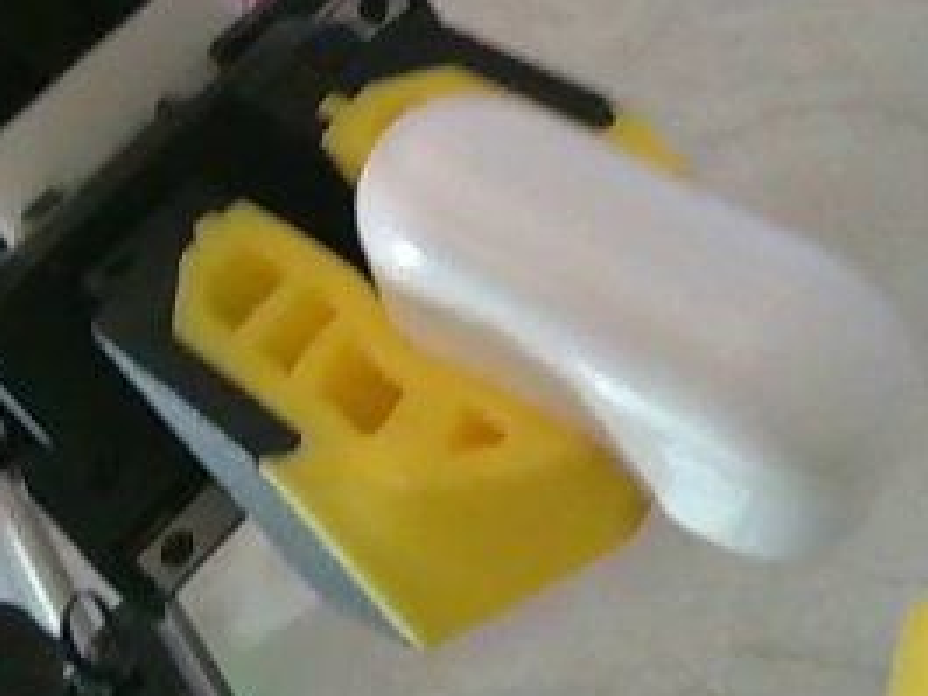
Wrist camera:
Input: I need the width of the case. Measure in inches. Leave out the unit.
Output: 1.1
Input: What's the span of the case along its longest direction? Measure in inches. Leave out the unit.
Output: 2.3
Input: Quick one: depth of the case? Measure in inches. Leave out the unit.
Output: 5.0
